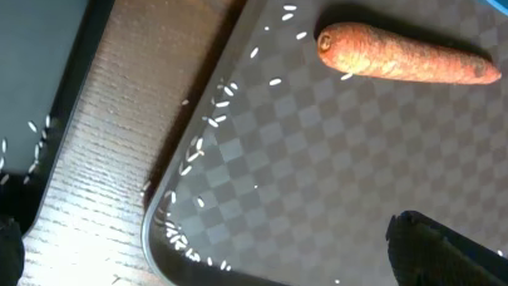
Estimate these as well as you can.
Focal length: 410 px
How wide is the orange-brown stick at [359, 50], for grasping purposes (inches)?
0.9

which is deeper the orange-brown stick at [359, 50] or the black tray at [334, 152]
black tray

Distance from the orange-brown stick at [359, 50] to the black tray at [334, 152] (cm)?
7.4

